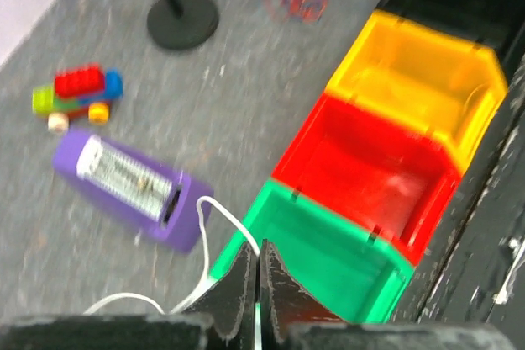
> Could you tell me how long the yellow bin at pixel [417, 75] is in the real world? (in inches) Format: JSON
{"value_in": 7.1}
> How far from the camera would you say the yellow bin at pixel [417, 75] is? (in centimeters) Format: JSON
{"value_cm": 46.8}
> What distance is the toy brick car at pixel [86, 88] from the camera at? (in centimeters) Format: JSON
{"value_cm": 48.3}
